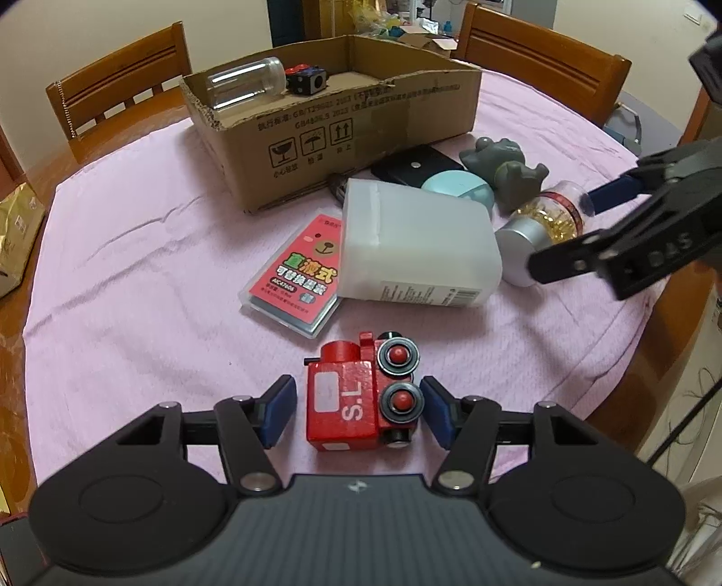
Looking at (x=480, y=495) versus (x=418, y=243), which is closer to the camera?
(x=480, y=495)

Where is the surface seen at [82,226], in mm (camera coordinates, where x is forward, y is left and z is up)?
(249, 279, 78)

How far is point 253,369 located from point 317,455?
0.057m

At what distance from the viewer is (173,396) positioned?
16.0cm

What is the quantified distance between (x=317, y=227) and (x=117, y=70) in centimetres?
83.5

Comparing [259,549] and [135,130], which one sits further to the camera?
[135,130]

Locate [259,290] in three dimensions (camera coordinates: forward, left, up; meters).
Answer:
(0.188, 0.056, 0.008)

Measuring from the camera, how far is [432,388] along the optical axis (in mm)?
126

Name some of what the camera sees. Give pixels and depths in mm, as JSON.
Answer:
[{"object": "red toy train", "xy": [357, 397], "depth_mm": 130}, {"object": "worktop", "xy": [136, 316], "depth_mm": 189}, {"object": "red card pack", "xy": [293, 275], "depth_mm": 193}]

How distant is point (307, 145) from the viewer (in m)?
0.220

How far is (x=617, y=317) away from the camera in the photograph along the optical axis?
0.183 m

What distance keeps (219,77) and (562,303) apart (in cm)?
41.3

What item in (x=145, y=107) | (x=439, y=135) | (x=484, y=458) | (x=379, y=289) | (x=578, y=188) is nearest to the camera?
(x=484, y=458)

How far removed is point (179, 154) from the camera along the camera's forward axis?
0.304m

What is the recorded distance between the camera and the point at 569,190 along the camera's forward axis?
0.190 metres

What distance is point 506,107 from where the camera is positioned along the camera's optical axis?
361 millimetres

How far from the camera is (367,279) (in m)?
0.159

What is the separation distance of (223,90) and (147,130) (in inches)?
5.89
